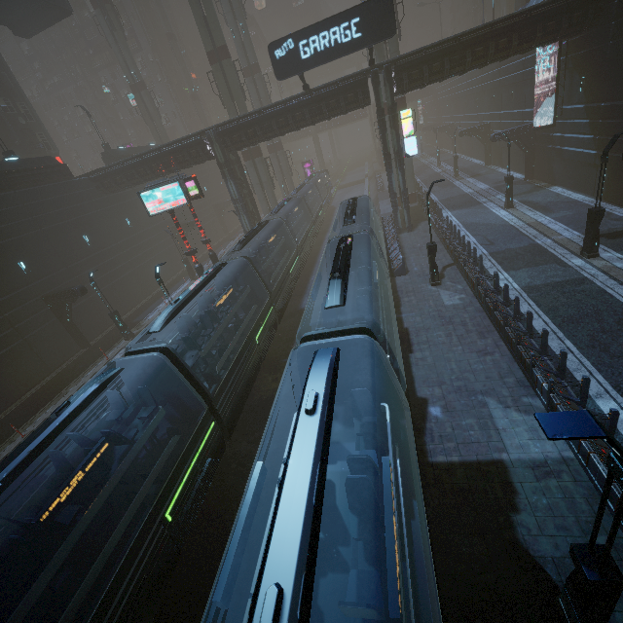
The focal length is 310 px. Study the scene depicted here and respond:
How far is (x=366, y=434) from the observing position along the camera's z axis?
6.50 m

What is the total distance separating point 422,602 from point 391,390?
160 inches

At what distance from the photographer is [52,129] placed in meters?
65.7

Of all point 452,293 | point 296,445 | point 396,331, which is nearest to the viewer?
point 296,445

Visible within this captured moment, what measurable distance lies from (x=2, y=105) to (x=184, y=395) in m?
41.4

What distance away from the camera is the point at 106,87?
60281 mm

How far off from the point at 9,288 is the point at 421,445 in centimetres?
2727

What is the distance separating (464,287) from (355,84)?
16238 mm

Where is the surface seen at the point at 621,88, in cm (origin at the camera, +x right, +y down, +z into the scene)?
(1830, -1319, 1839)

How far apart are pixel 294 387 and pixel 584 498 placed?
36.0 ft

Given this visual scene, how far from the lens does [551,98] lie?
25391 millimetres

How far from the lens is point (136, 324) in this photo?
26.5 m

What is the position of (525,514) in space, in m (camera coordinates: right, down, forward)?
(5.18, 4.92, 7.56)

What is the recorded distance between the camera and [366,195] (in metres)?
48.0

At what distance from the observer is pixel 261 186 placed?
36.2 meters

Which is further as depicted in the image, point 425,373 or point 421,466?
point 425,373

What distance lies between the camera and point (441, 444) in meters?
9.69

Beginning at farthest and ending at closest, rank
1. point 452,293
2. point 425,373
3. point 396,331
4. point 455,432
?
point 452,293 → point 396,331 → point 425,373 → point 455,432

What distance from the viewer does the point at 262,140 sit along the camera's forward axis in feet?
83.2

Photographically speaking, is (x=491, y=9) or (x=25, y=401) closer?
(x=25, y=401)

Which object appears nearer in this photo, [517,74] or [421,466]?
[421,466]

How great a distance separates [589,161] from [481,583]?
90.0ft

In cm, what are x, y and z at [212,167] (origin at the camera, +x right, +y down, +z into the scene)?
(-1595, -2318, 5028)
